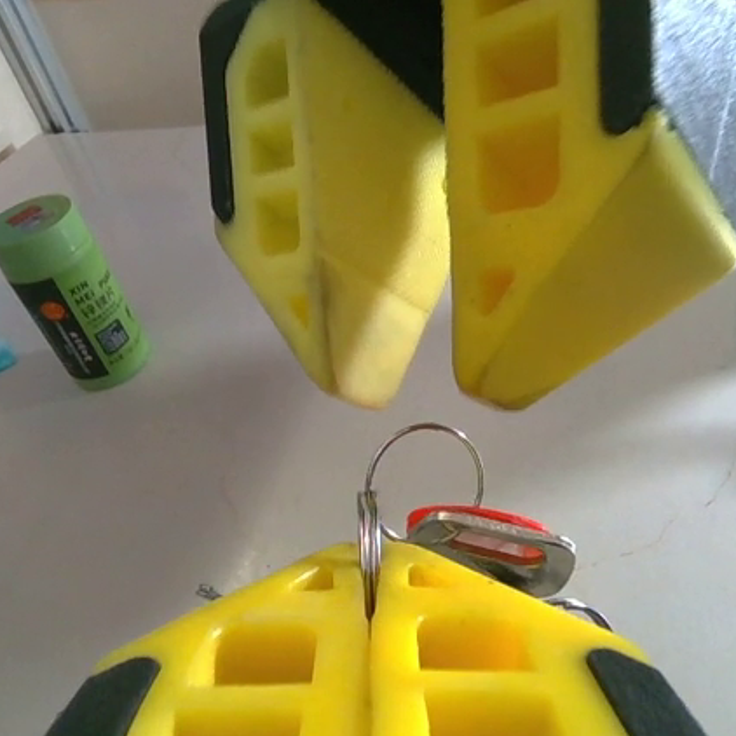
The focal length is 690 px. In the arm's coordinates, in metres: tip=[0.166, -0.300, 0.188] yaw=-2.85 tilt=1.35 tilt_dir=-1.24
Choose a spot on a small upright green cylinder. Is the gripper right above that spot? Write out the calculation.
Small upright green cylinder: at (68, 293)
Going straight down, the gripper lands: below the picture
Gap right in the picture ≈ -0.180 m
Gap up in the picture ≈ 0.245 m
Picture right, in the arm's axes = (cos(yaw), sin(yaw)) = (cos(-2.85), sin(-2.85)) = (-0.958, -0.287)
Picture up, in the arm's axes = (-sin(yaw), cos(yaw)) = (0.287, -0.958)
Move = gap right × picture right + gap up × picture up = -0.180 × (-0.958, -0.287) + 0.245 × (0.287, -0.958) = (0.243, -0.183) m
Target = tip + move = (0.166, -0.300) + (0.243, -0.183) = (0.409, -0.483) m
Distance to move = √(0.243² + (-0.183)²) = 0.304 m
Lined up (within 0.02 m)? 0.304 ≥ 0.02, so no
